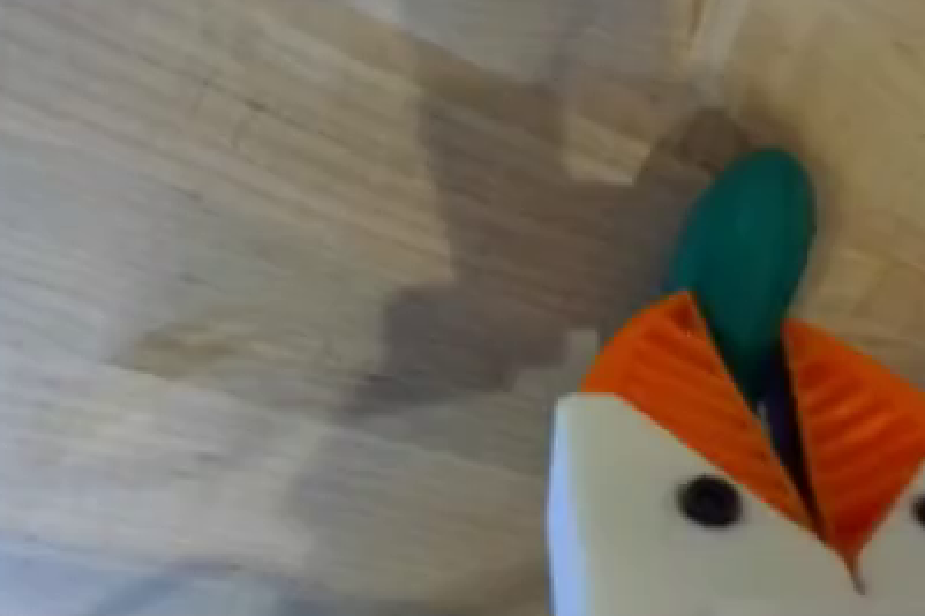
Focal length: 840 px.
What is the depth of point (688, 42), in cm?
19.5
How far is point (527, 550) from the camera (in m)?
0.236
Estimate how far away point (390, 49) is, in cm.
17.8
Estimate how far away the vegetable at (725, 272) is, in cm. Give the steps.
True size: about 3.1 cm
Edge pixels: (669, 263), (798, 284)
Size in pixels = sqrt((798 - 669)^2 + (284 - 263)^2) = 131 px
Depth = focal length * true size / size in pixels = 840 * 3.1 / 131 = 19.9 cm
